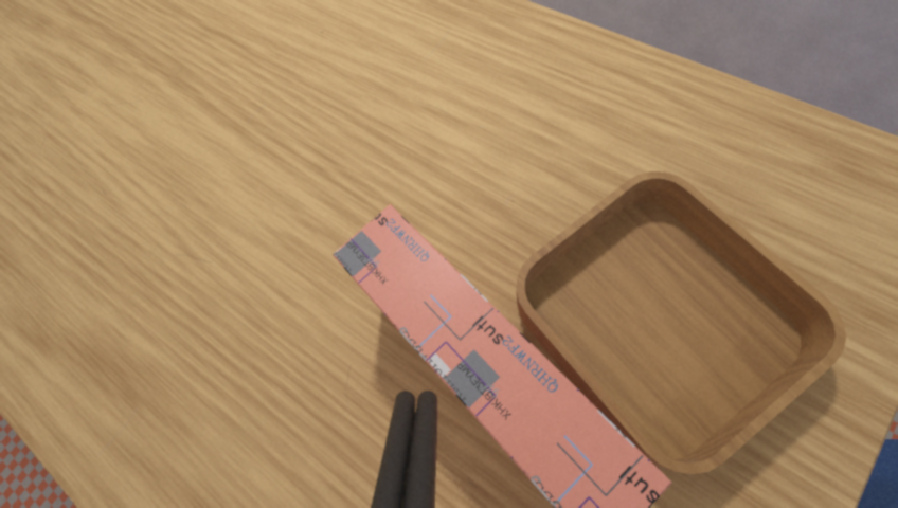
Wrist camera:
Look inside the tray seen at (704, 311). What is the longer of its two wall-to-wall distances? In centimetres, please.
roughly 13.7cm
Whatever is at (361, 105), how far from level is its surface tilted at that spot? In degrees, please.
roughly 0 deg
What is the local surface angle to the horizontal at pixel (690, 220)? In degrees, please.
roughly 90 deg
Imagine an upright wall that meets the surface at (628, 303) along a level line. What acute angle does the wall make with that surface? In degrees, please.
roughly 90 deg
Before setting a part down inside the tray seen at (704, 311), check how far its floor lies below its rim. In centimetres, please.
roughly 3.4cm
